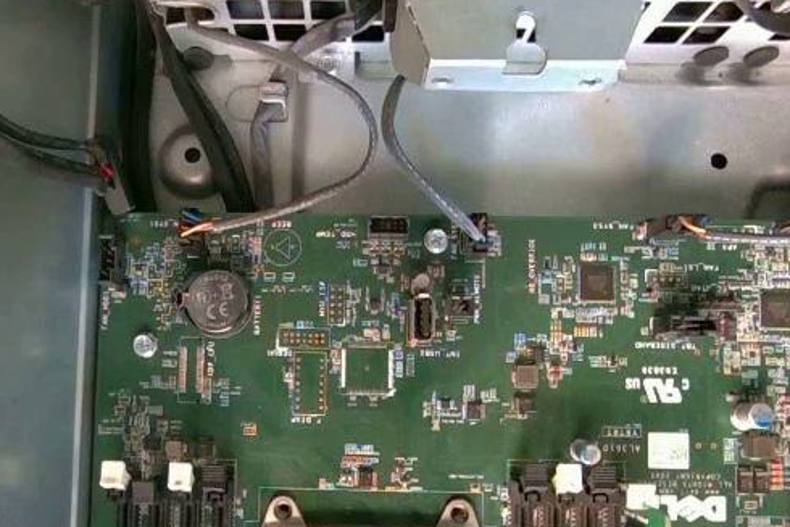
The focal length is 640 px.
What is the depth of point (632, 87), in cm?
22.3
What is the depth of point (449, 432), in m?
0.204
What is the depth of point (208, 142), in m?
0.221
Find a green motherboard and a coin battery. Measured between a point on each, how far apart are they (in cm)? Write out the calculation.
Green motherboard: pixel (363, 374), depth ≈ 20.6 cm
Coin battery: pixel (213, 297), depth ≈ 20.4 cm
Difference in the image plane ≈ 5.4 cm
Depth difference = 20.6 - 20.4 = 0.2 cm
Distance = sqrt(difference in the image plane^2 + depth difference^2) = sqrt(5.4^2 + 0.2^2) = 5.4 cm
